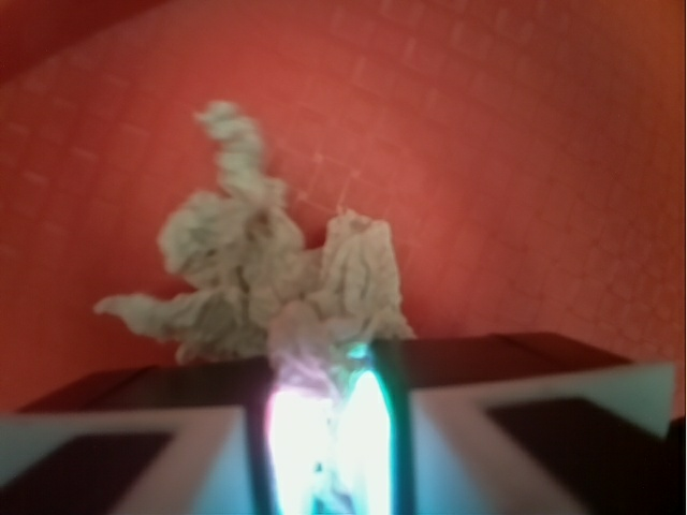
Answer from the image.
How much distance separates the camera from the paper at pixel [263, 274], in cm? About 6.8 cm
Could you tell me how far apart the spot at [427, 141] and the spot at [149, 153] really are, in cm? About 5.7 cm
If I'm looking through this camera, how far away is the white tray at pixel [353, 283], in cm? Can't see any white tray
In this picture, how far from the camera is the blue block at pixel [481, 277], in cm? Can't see any blue block
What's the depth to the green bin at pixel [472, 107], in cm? No green bin in view
